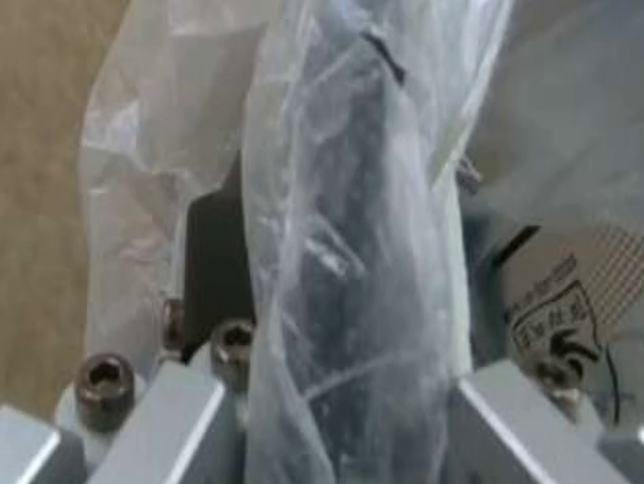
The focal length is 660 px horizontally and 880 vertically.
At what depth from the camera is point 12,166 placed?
38.6 cm

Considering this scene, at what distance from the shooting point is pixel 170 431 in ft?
0.27

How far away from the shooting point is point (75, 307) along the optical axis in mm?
381

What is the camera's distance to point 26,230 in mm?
380

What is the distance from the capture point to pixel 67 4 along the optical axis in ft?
1.41

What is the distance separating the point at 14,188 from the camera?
38.3cm
